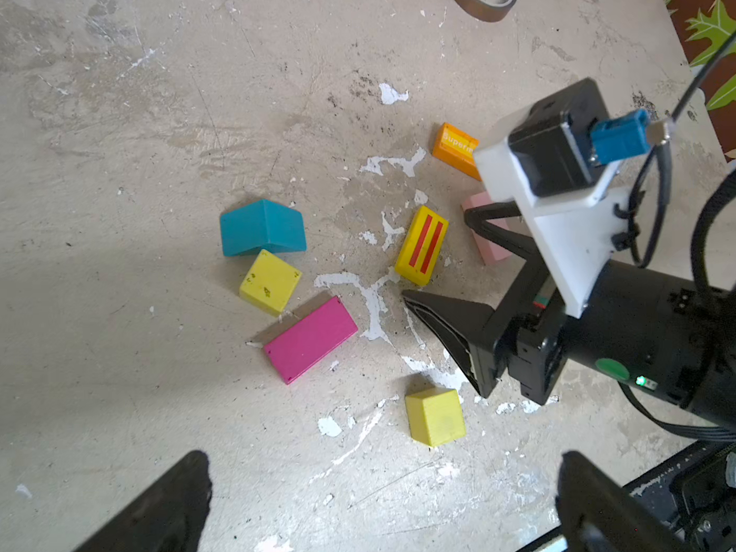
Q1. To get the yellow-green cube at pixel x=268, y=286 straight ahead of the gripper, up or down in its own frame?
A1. down

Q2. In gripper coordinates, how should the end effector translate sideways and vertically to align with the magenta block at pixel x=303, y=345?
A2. 2.1 inches left, 2.4 inches down

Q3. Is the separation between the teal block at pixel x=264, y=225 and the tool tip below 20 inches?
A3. yes

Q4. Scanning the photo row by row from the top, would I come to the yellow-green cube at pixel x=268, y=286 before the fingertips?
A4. yes

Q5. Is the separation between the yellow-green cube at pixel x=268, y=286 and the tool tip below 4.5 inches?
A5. no

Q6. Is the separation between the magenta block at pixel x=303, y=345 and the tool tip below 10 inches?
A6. yes

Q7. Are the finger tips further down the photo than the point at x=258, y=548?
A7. no

